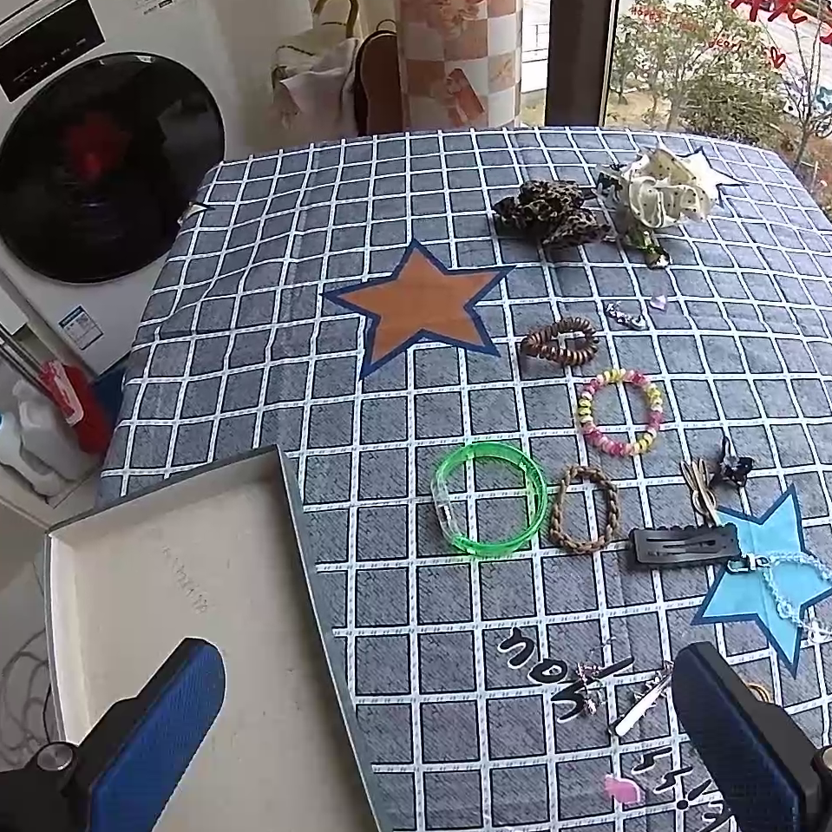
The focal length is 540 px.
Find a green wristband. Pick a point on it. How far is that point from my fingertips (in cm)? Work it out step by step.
Where the fingertips would meet: pixel (443, 629), depth ~ 13.1 cm
Green wristband: pixel (480, 450), depth ~ 37.0 cm
Forward = object depth - fingertip depth = 37.0 - 13.1 = 23.9 cm
Right of the fingertips ~ 2.5 cm
Down from the fingertips ~ -6.2 cm
Total distance = sqrt(forward**2 + right**2 + down**2) = sqrt(23.9**2 + 2.5**2 + (-6.2)**2) = 24.8 cm
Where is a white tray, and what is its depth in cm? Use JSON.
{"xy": [267, 827], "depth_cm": 27.2}
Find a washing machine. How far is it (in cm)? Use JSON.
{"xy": [70, 137], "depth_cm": 63.3}
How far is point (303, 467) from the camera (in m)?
0.374
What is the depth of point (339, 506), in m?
0.360
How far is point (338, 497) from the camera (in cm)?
36.3
